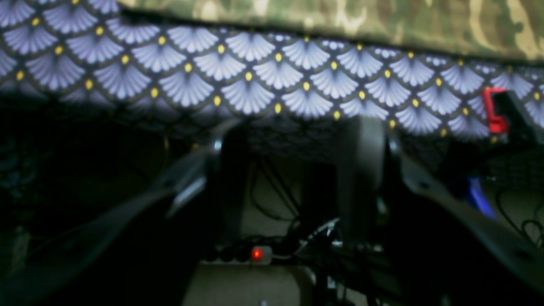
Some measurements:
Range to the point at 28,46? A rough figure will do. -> Roughly 202 millimeters.
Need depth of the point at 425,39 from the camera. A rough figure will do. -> Maybe 214 millimeters.
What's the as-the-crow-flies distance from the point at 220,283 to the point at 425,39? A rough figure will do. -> ~844 millimeters
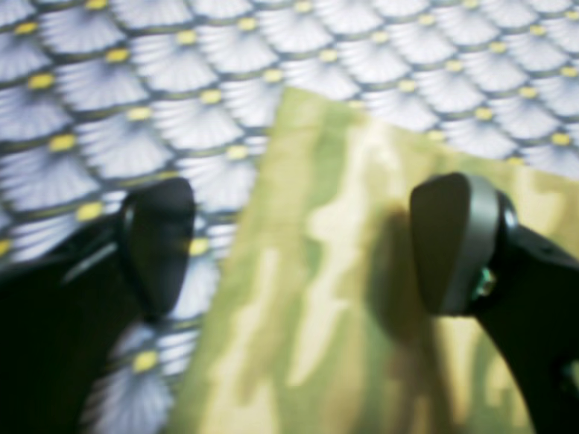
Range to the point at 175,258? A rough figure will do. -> Roughly 90 millimeters.
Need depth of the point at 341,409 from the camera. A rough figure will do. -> Maybe 104 millimeters.
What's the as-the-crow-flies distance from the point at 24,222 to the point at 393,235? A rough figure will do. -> ~129 millimeters
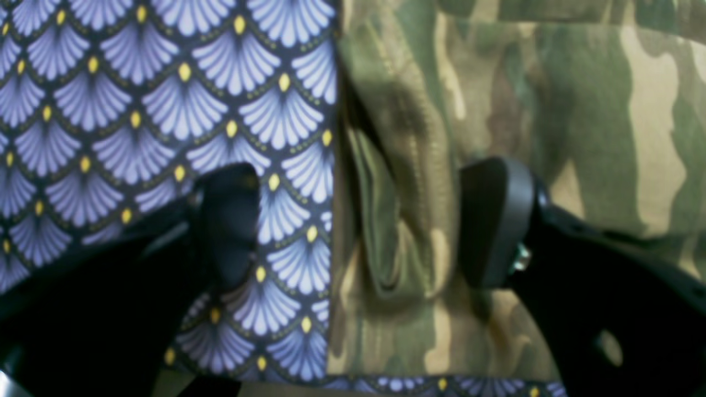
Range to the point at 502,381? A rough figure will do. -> Roughly 127 millimeters.
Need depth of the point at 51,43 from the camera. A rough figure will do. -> Maybe 118 millimeters.
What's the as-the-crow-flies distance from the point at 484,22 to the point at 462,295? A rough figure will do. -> ~110 millimeters
